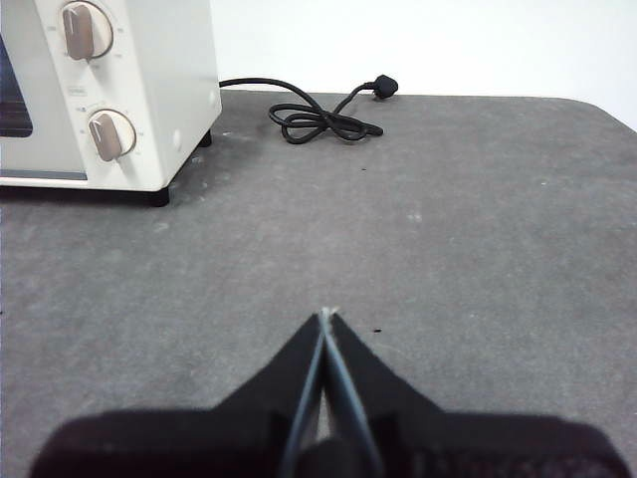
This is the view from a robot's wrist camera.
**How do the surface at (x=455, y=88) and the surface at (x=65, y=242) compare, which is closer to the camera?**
the surface at (x=65, y=242)

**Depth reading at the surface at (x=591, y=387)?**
25.8 cm

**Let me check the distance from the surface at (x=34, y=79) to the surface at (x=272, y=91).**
42.5 cm

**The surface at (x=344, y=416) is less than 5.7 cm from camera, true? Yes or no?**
no

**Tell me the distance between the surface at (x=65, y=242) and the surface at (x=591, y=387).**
38.4 cm

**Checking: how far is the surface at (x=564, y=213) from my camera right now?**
41.8 cm

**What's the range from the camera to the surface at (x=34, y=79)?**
33.2 cm

